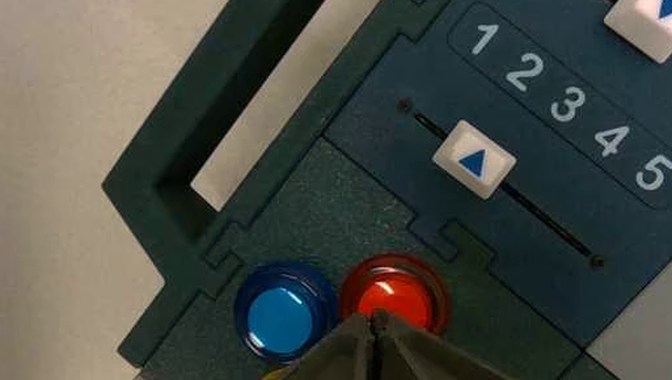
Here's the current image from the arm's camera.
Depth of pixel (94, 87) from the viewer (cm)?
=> Estimated at 27.8cm.
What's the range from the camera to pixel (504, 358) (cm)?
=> Estimated at 15.8cm.
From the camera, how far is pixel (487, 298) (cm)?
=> The camera is 15.9cm from pixel (487, 298).
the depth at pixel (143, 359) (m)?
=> 0.178m from the camera.
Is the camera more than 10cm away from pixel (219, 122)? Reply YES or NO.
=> YES.
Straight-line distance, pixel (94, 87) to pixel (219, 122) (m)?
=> They're about 0.127m apart.
